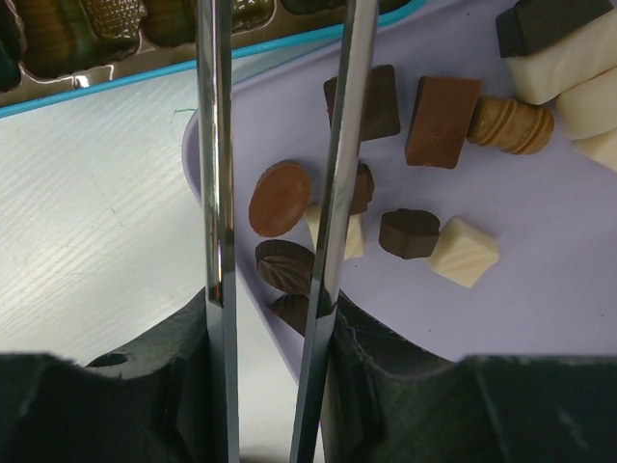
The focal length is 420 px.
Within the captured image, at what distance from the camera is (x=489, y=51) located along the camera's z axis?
16.9 centimetres

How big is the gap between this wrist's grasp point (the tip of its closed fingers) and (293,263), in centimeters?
6.0

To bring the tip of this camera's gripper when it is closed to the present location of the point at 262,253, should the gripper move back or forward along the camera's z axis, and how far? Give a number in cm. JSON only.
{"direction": "forward", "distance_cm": 6.5}

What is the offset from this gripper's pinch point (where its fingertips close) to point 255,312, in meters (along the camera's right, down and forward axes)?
(-0.017, 0.030, 0.094)

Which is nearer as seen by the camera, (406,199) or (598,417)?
(598,417)

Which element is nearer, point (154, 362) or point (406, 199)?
point (154, 362)

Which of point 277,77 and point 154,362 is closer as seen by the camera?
point 154,362

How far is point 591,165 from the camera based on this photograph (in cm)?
19.3

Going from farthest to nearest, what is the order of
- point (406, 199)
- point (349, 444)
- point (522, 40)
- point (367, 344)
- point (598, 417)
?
1. point (406, 199)
2. point (522, 40)
3. point (367, 344)
4. point (349, 444)
5. point (598, 417)

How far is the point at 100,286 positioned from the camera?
9.40 inches

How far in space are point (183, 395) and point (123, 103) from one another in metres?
0.16

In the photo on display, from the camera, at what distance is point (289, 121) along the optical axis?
0.601ft

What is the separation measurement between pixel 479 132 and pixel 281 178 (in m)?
0.08

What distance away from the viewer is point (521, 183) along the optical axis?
0.650 feet

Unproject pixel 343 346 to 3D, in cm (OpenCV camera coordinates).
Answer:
(0.7, 2.3, 8.5)

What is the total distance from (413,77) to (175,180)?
118 mm

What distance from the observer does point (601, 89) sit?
0.16m

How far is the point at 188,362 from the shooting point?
0.231 feet

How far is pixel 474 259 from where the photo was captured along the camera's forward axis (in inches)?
7.93

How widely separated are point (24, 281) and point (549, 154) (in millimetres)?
289

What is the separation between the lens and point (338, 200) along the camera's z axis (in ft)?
0.29

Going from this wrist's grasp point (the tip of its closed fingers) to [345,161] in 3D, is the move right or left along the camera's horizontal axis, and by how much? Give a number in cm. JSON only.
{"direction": "right", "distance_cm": 2.1}

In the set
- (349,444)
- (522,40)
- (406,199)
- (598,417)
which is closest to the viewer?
(598,417)

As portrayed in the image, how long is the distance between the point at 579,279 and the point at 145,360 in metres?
0.23

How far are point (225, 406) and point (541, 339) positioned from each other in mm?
214

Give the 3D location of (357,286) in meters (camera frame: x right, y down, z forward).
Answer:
(0.026, 0.030, 0.230)

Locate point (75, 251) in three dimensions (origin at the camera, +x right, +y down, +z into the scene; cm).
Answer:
(-13.2, 1.1, 22.6)
